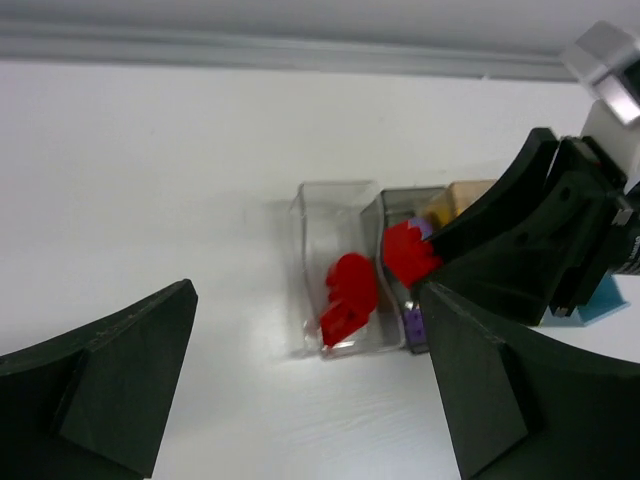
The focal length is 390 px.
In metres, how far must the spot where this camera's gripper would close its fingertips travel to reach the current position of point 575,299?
0.181

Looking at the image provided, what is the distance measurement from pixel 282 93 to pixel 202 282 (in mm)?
235

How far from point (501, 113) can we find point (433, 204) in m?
0.212

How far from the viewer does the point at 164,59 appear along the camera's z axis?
420 millimetres

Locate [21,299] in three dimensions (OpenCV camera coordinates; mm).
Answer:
(-260, 51, 334)

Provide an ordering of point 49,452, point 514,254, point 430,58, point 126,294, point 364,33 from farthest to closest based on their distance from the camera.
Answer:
1. point 430,58
2. point 364,33
3. point 126,294
4. point 514,254
5. point 49,452

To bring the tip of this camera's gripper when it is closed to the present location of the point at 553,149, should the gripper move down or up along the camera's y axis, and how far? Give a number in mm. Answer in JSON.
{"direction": "up", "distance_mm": 73}

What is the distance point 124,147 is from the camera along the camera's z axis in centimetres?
38.9

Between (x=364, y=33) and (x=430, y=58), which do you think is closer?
(x=364, y=33)

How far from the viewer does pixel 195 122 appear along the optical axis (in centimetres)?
41.6

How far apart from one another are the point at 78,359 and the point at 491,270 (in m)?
0.222

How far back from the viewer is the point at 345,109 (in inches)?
18.62

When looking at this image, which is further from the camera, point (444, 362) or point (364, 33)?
point (364, 33)

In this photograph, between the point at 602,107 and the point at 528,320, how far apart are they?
0.427ft

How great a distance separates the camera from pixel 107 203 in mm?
372

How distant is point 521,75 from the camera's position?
1.880ft

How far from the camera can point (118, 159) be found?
385mm

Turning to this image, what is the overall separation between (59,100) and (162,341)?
375 mm

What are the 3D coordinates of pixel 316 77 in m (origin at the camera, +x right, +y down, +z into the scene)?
(-0.009, -0.197, 0.472)

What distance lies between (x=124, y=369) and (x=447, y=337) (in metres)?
0.089

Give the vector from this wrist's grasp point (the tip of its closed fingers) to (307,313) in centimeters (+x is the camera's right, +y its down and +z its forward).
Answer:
(-1.0, 5.6, 25.2)

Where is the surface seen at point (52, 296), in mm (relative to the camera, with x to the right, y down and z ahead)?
(-239, 49, 341)

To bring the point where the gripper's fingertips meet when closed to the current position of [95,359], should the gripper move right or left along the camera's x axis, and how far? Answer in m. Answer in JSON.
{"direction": "left", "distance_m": 0.043}

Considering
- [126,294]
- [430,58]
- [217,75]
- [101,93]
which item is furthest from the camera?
[430,58]

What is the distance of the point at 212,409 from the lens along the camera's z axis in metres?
0.355

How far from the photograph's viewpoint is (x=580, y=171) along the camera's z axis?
0.209 m
